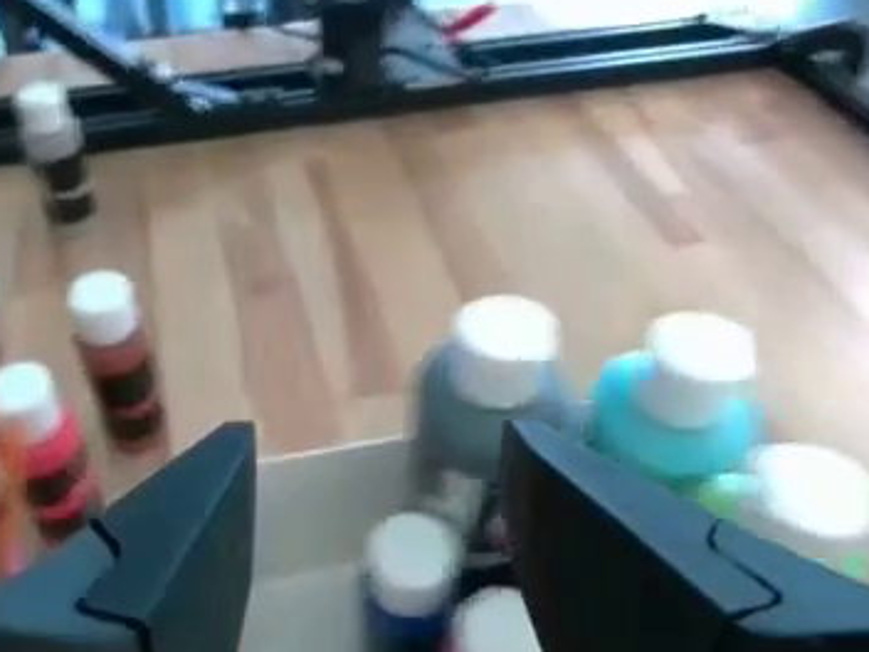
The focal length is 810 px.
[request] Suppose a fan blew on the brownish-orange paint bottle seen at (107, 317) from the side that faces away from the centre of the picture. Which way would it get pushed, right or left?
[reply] right
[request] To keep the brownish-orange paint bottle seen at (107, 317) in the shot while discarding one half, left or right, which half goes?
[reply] right
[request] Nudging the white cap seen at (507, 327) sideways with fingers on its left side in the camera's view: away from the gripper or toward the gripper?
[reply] away from the gripper
